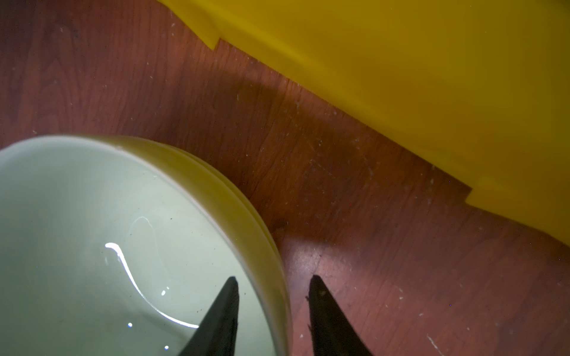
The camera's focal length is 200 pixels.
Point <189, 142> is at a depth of 13.3 centimetres.
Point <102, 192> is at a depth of 10.9 centimetres.
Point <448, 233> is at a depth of 11.4 centimetres.
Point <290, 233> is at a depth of 13.0 centimetres.
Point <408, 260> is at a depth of 11.9 centimetres.
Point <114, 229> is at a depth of 12.3 centimetres.
